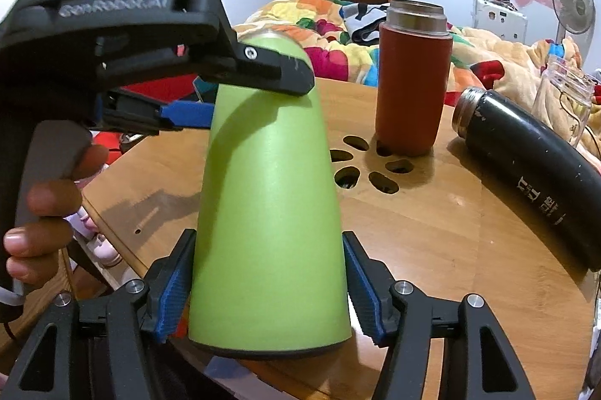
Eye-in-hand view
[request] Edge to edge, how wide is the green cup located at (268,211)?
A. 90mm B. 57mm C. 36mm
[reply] B.
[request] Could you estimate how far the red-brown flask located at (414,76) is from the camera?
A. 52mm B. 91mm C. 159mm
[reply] C.
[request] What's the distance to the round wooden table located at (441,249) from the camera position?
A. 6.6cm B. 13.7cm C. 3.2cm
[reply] B.
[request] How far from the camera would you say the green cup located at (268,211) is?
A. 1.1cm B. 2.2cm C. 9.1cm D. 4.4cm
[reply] C.
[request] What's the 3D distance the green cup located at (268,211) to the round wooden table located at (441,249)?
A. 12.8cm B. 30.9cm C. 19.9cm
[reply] A.
